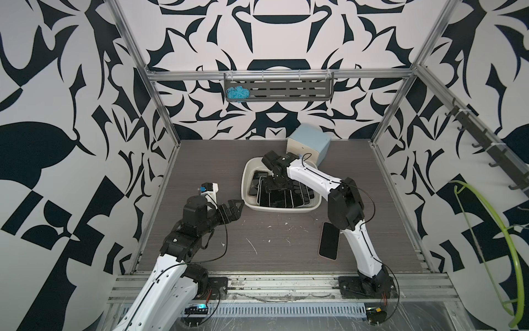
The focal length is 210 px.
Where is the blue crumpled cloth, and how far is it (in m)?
(238, 93), 0.922 m
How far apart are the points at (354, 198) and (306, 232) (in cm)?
36.5
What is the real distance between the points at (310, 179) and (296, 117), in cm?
59.6
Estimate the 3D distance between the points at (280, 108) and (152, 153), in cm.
67.8
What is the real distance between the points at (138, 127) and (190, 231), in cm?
59.9
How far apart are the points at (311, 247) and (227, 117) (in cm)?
76.7
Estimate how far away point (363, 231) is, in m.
0.610
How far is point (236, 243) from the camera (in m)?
0.859
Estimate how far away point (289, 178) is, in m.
0.715
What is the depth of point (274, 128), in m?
1.209
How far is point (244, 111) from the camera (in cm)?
111.6
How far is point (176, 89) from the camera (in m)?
1.003
